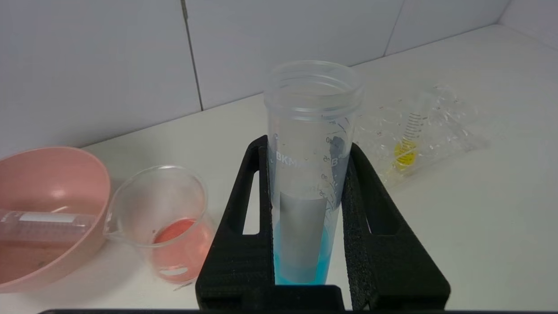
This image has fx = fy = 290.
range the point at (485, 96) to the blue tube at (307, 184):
0.594 m
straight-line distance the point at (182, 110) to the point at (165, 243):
0.274 m
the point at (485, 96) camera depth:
0.544 m
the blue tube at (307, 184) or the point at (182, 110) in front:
the blue tube at (307, 184)
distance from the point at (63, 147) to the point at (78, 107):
0.079 m
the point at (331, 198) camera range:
0.111 m
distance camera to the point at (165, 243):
0.227 m
